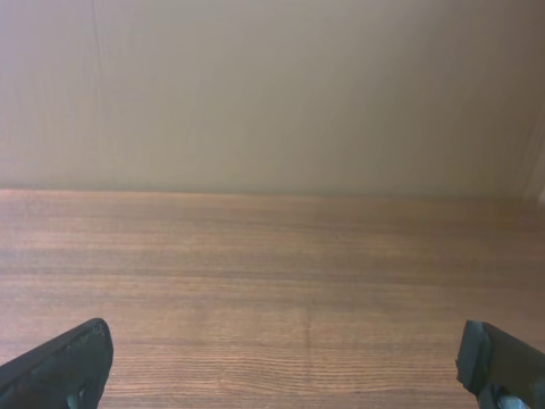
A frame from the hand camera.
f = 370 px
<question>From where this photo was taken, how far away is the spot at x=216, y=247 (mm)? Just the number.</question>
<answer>479</answer>
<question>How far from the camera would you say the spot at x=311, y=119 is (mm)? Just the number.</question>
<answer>595</answer>
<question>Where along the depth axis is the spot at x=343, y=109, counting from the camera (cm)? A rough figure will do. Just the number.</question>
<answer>59</answer>
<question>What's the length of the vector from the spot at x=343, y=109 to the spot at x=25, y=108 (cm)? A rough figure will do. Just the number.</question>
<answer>49</answer>
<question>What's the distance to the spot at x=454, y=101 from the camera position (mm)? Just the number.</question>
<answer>586</answer>
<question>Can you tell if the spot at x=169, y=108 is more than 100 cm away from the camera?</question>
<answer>No.</answer>
